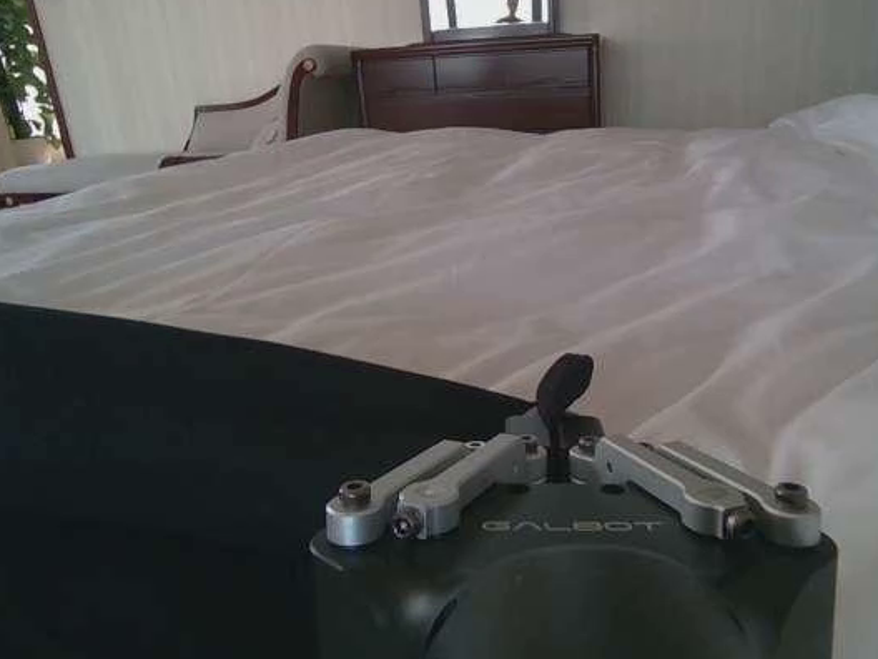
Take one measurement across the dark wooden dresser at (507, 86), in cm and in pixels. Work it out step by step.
Physical span ≈ 114.1 cm
Opposite edges: (359, 96), (600, 80)
Apparent span = √((600 − 359)² + (96 − 80)²) = 242 px
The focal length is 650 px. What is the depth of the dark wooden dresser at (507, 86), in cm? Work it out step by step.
Depth = focal length × physical span / apparent span = 650 × 114.1 / 242 = 306.5 cm
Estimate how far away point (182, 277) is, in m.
0.527
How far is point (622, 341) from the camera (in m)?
0.393
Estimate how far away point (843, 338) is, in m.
0.360
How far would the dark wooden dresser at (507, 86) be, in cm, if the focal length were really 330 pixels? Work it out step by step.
Depth = focal length × physical span / apparent span = 330 × 114.1 / 242 = 155.6 cm
